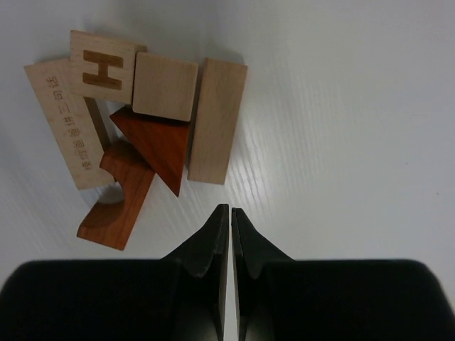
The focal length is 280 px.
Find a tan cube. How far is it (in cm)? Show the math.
Position in the image: (165, 81)
Edge pixels: (135, 82), (194, 91)
Size in the image = sqrt((194 - 135)^2 + (91 - 82)^2) = 60 px
Physical size: about 3.0 cm
Depth = focal length * physical size / size in the image = 280 * 3.0 / 60 = 14.0 cm
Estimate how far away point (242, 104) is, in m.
0.176
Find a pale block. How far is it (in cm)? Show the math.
Position in the image: (73, 115)
Edge pixels: (49, 61), (103, 185)
Size in the image = sqrt((103 - 49)^2 + (185 - 61)^2) = 135 px
Physical size: about 7.3 cm
Depth = focal length * physical size / size in the image = 280 * 7.3 / 135 = 15.1 cm
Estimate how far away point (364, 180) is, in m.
0.207
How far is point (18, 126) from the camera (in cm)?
16.7
